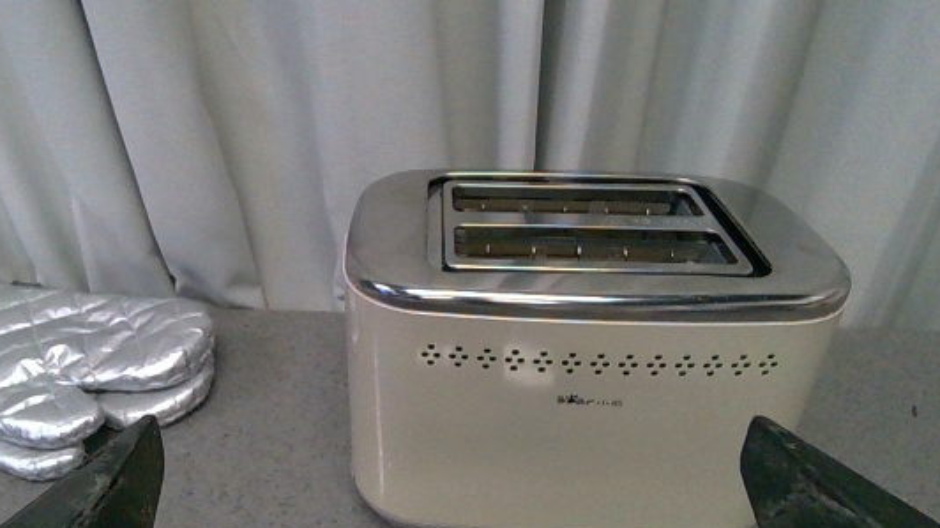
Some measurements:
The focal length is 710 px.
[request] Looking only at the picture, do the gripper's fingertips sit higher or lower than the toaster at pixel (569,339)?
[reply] lower
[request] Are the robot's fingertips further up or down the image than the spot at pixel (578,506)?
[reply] up
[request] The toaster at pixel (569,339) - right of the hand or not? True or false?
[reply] true
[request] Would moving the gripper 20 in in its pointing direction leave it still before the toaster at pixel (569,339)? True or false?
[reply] false
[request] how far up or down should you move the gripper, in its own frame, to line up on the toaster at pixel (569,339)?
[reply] 4.6 in down
